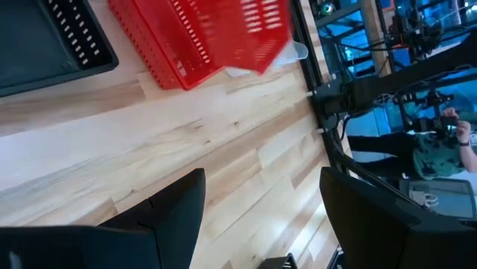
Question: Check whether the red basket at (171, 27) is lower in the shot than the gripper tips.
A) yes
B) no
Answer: B

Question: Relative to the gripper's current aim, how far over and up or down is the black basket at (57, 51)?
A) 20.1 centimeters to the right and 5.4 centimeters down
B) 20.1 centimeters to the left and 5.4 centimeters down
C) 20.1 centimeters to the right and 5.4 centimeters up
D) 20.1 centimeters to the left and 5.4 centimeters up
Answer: D

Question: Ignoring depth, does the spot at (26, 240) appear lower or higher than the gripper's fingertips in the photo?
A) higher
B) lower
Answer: B

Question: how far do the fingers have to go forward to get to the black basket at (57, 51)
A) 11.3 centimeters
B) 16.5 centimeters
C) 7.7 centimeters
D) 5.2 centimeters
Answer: B

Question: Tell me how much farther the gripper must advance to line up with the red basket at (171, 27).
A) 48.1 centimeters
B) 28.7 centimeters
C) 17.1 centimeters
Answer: B

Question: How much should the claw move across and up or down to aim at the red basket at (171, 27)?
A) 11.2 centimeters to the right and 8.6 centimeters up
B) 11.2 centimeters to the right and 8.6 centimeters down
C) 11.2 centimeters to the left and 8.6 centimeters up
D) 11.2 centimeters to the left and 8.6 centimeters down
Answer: C

